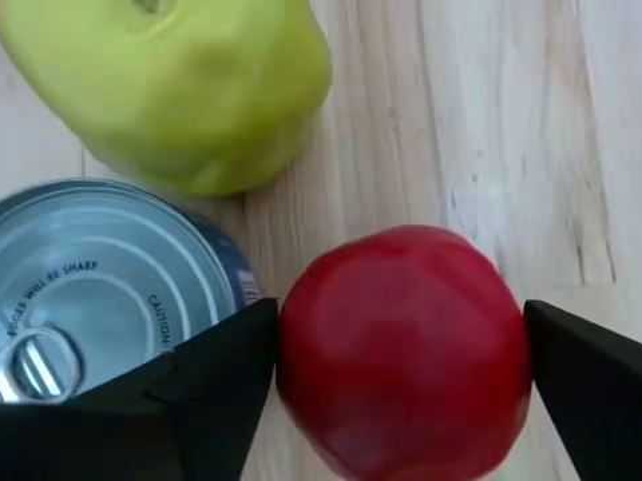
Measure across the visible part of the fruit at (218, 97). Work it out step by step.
Real span ~ 6.2 cm
Edge pixels: (40, 97), (324, 97)
Span in pixels = 324 - 40 = 284 px
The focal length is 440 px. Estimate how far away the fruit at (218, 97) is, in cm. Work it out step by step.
Depth = focal length * real span / span in pixels = 440 * 6.2 / 284 = 9.6 cm
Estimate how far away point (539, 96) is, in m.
0.147
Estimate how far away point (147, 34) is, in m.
0.089
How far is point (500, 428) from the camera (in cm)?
8.8
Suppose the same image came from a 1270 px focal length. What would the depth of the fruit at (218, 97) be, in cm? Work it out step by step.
Depth = focal length * real span / span in pixels = 1270 * 6.2 / 284 = 27.7 cm
